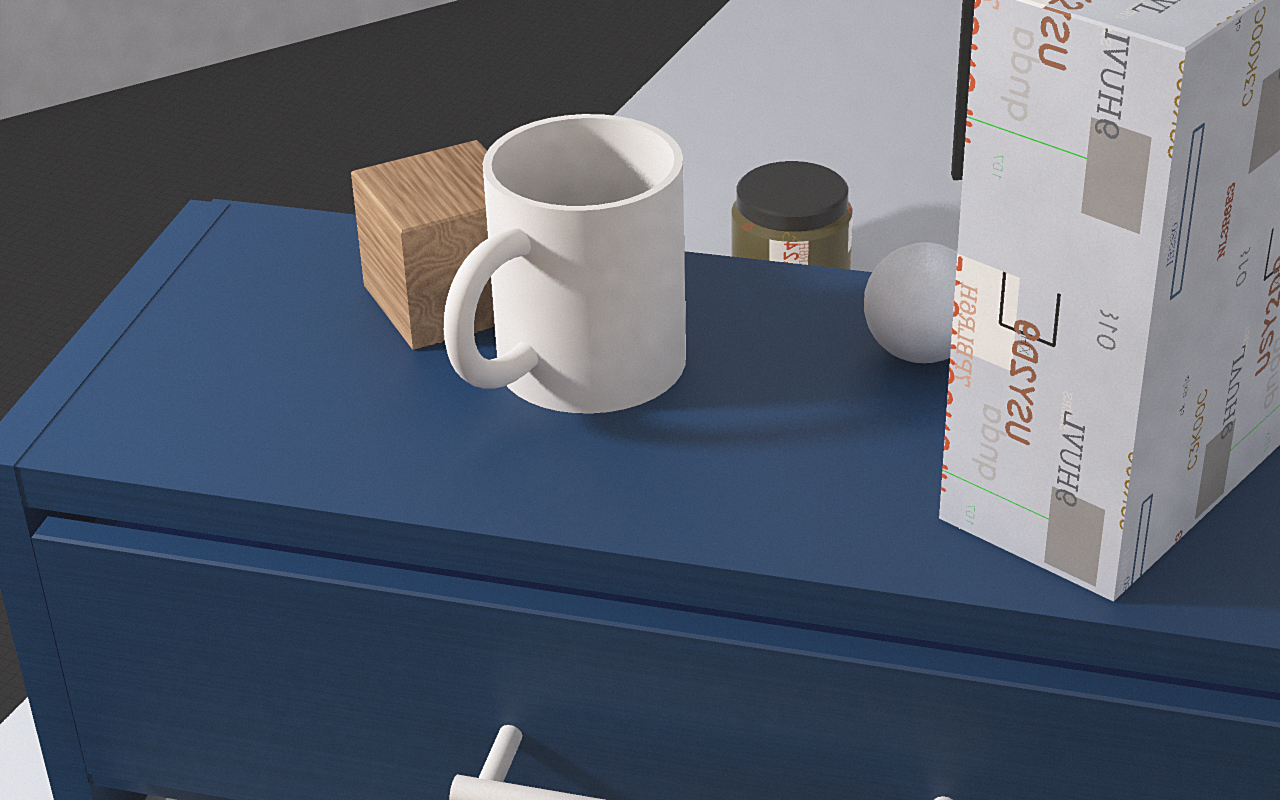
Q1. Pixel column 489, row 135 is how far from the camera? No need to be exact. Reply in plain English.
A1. In camera coordinates, pixel column 489, row 135 has a depth of 3.33 m.

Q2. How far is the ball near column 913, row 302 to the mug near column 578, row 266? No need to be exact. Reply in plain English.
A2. In the real scene, the ball near column 913, row 302 and the mug near column 578, row 266 are separated by 0.12 m, point to point.

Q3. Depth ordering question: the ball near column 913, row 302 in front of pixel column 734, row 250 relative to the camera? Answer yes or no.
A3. yes

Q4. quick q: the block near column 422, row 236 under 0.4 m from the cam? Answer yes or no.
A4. no

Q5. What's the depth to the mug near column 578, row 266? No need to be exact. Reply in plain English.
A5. The mug near column 578, row 266 appears at a camera distance of 0.72 m.

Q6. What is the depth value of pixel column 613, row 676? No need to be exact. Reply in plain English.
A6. The camera sees pixel column 613, row 676 at a depth of 0.70 m.

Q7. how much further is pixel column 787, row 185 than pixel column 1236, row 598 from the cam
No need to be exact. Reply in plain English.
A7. The depth gap between pixel column 1236, row 598 and the farther pixel column 787, row 185 is 0.88 m.

